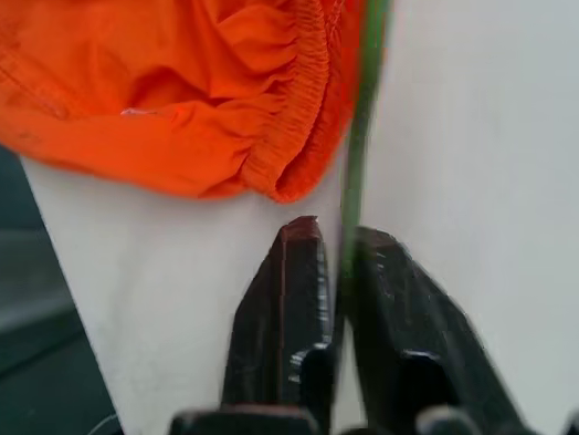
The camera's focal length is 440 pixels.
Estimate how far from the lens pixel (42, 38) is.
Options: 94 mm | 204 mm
204 mm

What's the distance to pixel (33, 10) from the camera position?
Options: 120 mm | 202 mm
202 mm

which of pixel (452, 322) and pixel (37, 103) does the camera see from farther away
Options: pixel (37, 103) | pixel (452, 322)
pixel (37, 103)

